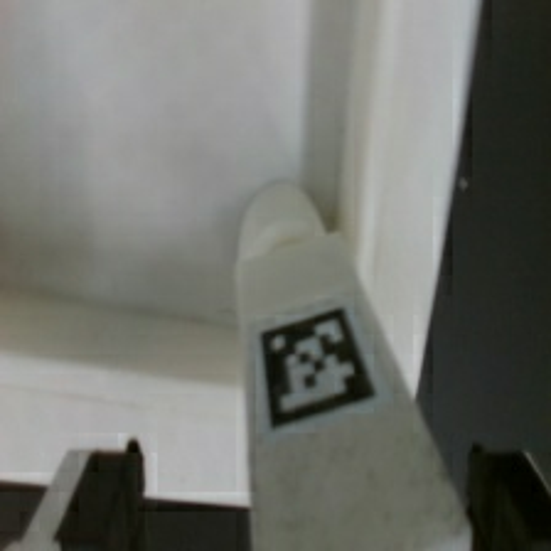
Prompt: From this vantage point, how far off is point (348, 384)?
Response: 7.5 centimetres

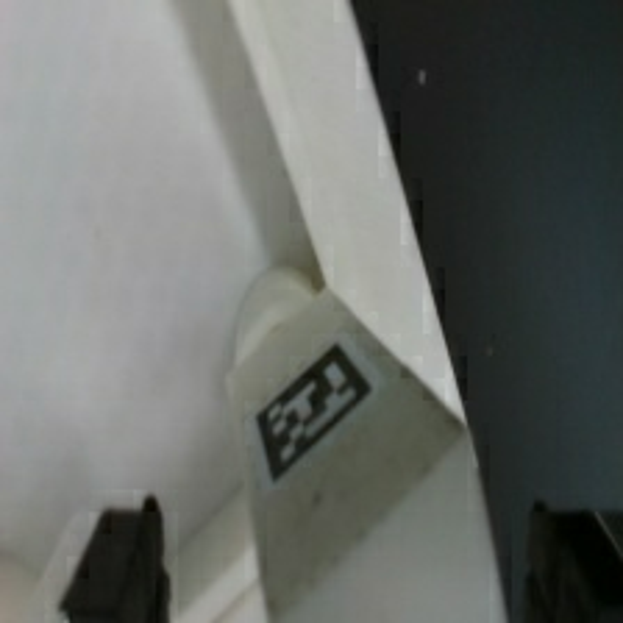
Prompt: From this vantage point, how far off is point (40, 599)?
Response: 15.1 centimetres

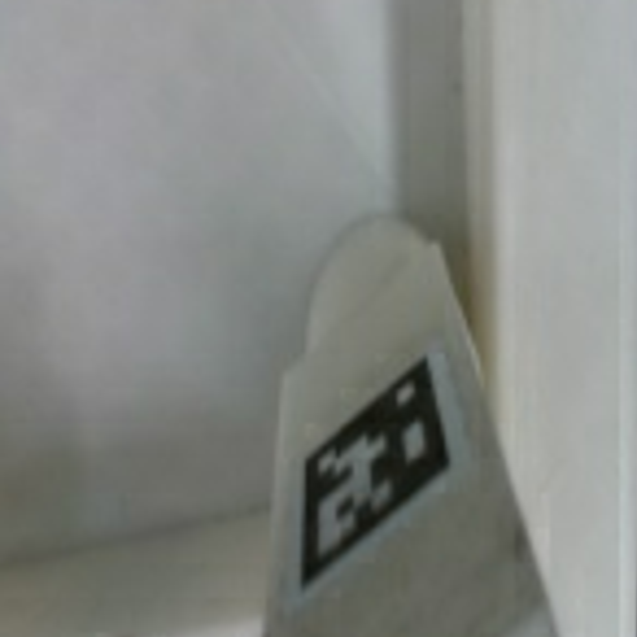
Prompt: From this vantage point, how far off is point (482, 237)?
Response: 12.8 centimetres

